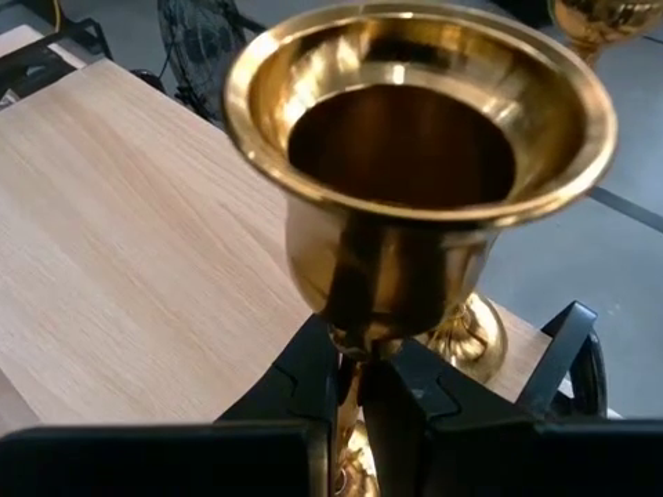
Is the camera closer to point [637, 359] than to point [597, 378]?
no

How much distance separates the camera from point [158, 156] in cm? Tell me briefly.
About 30.4 cm.

what is the distance from camera to point [185, 39] minus the distance to point [54, 188]
[cm] Tell me briefly.
It's 117.6 cm deeper.

Point [609, 312] vs point [17, 91]: is the first one nearer the camera?
no

Point [185, 39] from point [637, 359], distance in cm? Tell me briefly.
approx 163.1 cm

